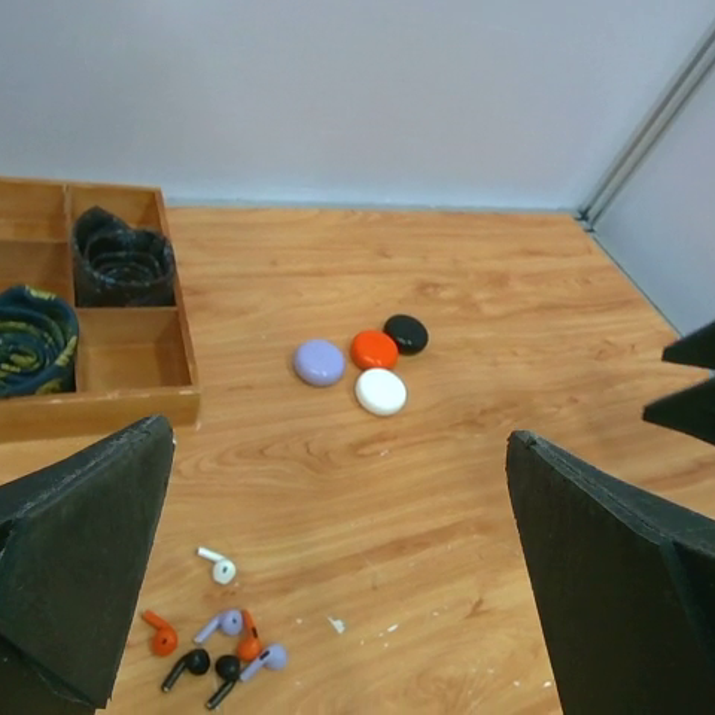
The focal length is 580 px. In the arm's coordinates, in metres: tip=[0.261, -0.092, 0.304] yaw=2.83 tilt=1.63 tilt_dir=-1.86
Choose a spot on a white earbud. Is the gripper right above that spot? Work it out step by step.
White earbud: at (224, 572)
Going straight down, the gripper lands at: (202, 705)
Gap right in the picture: about 0.000 m
Gap up in the picture: about 0.083 m
Picture right, in the arm's axes = (cos(yaw), sin(yaw)) = (cos(2.83), sin(2.83)) = (-0.952, 0.307)
Picture up, in the arm's axes = (-sin(yaw), cos(yaw)) = (-0.307, -0.952)
Move = gap right * picture right + gap up * picture up = 0.000 * (-0.952, 0.307) + 0.083 * (-0.307, -0.952) = (-0.025, -0.079) m
Goal = tip + move = (0.261, -0.092) + (-0.025, -0.079) = (0.236, -0.171) m
Distance to move = sqrt((-0.025)^2 + (-0.079)^2) = 0.083 m
Lined up (within 0.02 m)? 0.083 >= 0.02, so no
